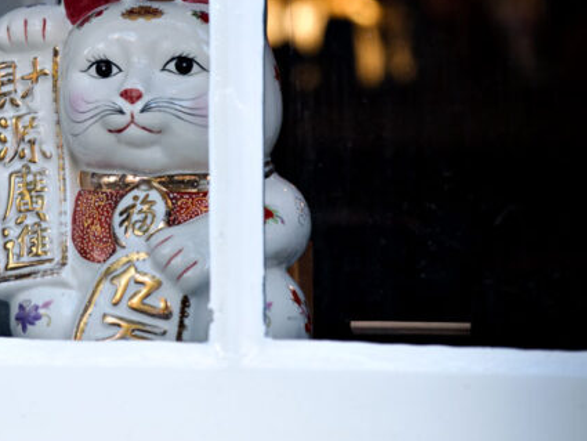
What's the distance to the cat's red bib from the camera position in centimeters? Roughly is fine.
136cm.

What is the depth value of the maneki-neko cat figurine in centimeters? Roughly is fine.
136cm.

